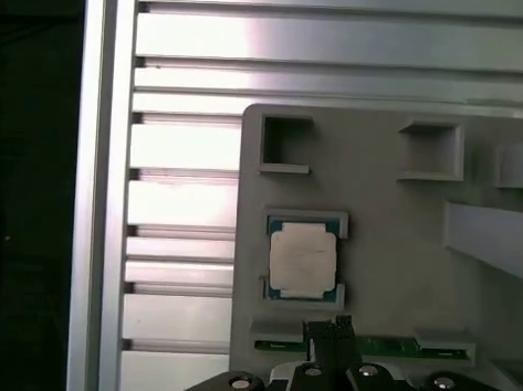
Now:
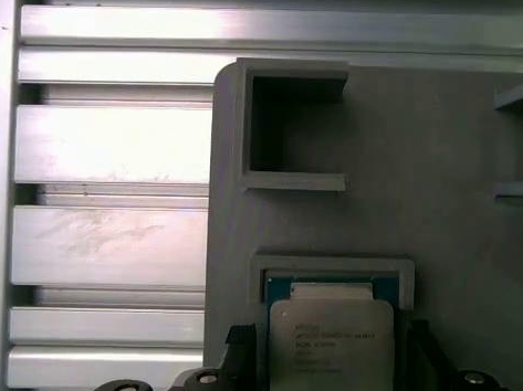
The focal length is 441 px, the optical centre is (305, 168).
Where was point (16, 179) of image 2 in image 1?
[130, 166]
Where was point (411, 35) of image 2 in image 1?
[353, 88]
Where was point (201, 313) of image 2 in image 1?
[233, 240]
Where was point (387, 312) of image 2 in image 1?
[332, 239]
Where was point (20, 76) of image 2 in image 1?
[133, 108]
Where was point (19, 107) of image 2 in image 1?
[132, 126]
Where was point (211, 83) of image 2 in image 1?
[241, 114]
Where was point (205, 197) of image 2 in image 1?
[235, 178]
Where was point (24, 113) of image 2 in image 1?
[135, 129]
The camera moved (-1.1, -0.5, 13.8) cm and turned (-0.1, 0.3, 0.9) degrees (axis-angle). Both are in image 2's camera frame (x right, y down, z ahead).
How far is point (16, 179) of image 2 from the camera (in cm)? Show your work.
In image 1: (130, 166)
Lens distortion: small
Without the rotation = (130, 166) rotated by (0.1, -0.3, -0.9) degrees = (127, 168)
Shift in x = 127 - 16 = 111 px
Pixels from centre = 127 - 305 = -178 px
Depth = (focal length × move right - pixels from centre × move ahead) / shift = (441 × (-1.1) - (-178) × 13.8) / 111 = (-485.1 - (-2456.4)) / 111 = 1971.3 / 111 = 17.8 cm
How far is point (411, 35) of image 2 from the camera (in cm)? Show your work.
In image 1: (353, 88)
Lens distortion: small
Without the rotation = (353, 88) rotated by (0.1, -0.3, -0.9) degrees = (349, 87)
Shift in x = 349 - 411 = -62 px
Pixels from centre = 349 - 305 = 44 px
Depth = (focal length × move right - pixels from centre × move ahead) / shift = (441 × (-1.1) - 44 × 13.8) / (-62) = (-485.1 - 607.2) / (-62) = -1092.3 / (-62) = 17.6 cm
